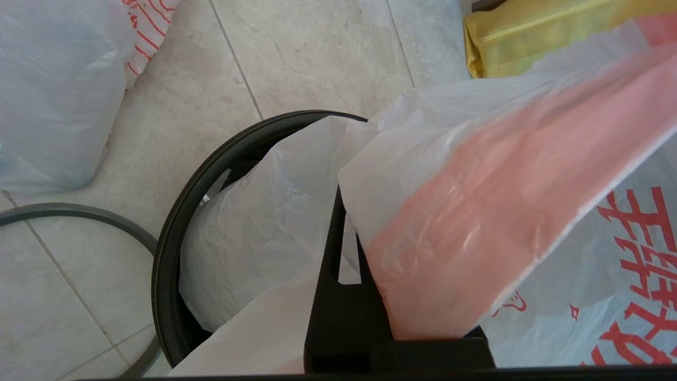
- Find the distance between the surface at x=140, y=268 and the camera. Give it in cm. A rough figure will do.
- It's roughly 45 centimeters from the lens.
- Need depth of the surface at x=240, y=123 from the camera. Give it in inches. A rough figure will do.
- Depth: 21 inches.
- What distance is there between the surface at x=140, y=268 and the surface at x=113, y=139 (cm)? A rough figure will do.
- Approximately 17 centimeters.
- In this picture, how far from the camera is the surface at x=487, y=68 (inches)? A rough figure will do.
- About 29 inches.
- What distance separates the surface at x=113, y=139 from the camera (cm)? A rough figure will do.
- About 44 centimeters from the camera.
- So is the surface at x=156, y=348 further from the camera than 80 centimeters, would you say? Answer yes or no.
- no
